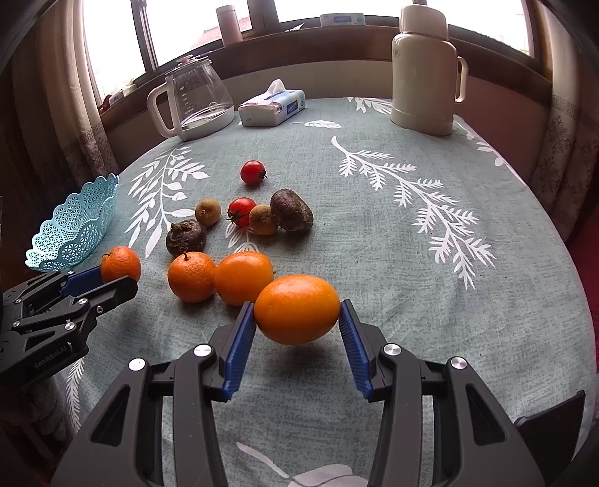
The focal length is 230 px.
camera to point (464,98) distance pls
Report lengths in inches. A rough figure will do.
11
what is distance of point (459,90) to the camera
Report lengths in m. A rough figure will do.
0.29
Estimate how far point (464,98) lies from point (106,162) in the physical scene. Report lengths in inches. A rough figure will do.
51
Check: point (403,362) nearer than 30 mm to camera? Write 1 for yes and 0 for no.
0
